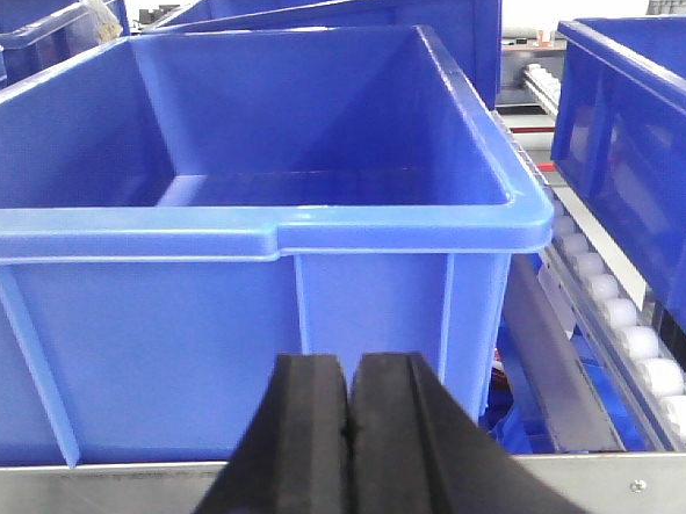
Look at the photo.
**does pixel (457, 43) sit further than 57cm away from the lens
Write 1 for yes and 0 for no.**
1

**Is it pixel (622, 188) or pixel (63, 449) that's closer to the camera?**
pixel (63, 449)

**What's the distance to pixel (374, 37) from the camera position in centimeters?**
61.4

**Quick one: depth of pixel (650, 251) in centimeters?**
49.9

